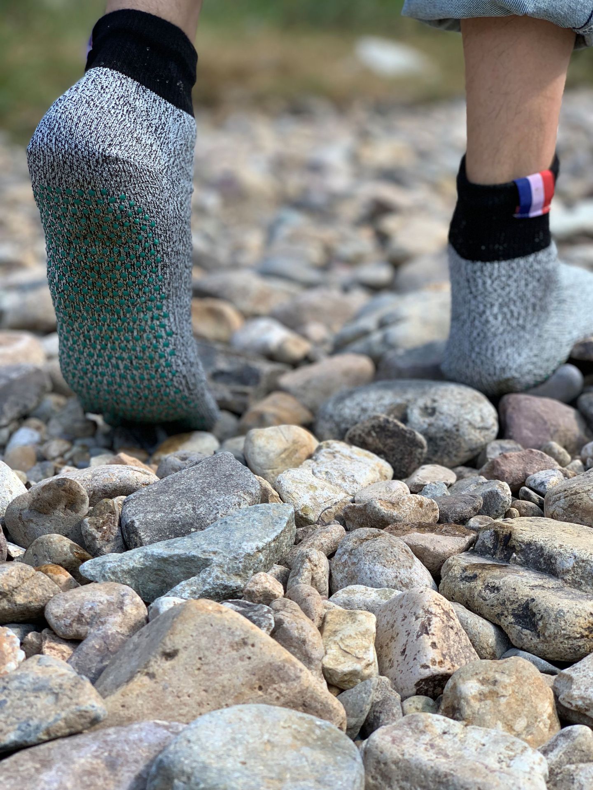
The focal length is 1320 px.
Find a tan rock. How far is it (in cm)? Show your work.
Location: (206, 669)
Edges: (108, 667), (338, 702)
Apparent span = sqrt((338 - 108)^2 + (702 - 667)^2) = 233 px
Physical span: about 11.2 cm
Distance from the camera = focal length * physical span / apparent span = 1320 * 11.2 / 233 = 63.5 cm
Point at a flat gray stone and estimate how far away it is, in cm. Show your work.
Location: (203, 557)
Edges: (88, 577), (295, 530)
Apparent span = sqrt((295 - 88)^2 + (577 - 530)^2) = 212 px
Physical span: about 11.3 cm
Distance from the camera = focal length * physical span / apparent span = 1320 * 11.3 / 212 = 70.4 cm
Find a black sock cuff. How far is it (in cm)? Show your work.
Location: (146, 54)
Edges: (96, 23), (194, 83)
Apparent span = sqrt((194 - 96)^2 + (83 - 23)^2) = 115 px
Physical span: about 7.3 cm
Distance from the camera = focal length * physical span / apparent span = 1320 * 7.3 / 115 = 83.8 cm
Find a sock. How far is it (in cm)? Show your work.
Location: (126, 225)
Edges: (116, 13), (132, 421)
Apparent span = sqrt((132 - 116)^2 + (421 - 13)^2) = 408 px
Physical span: about 26.2 cm
Distance from the camera = focal length * physical span / apparent span = 1320 * 26.2 / 408 = 84.8 cm
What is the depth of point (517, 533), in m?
0.736
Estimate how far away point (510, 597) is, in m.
0.699
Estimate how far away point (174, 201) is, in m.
0.855
